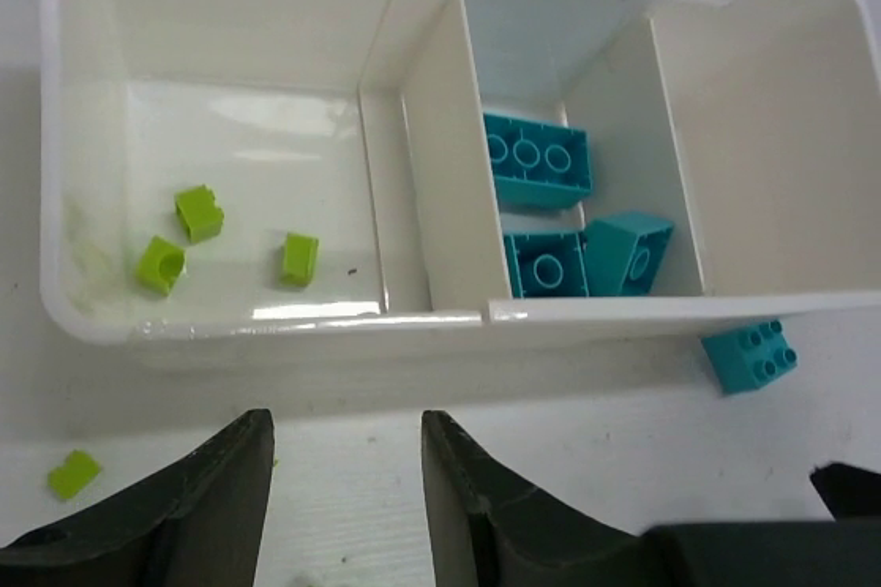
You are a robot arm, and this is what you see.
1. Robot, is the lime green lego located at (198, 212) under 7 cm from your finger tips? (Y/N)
N
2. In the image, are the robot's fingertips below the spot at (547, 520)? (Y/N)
N
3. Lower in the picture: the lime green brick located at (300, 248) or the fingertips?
the fingertips
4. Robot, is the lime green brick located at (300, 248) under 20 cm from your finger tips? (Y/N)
Y
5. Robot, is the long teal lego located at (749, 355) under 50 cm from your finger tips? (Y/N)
Y
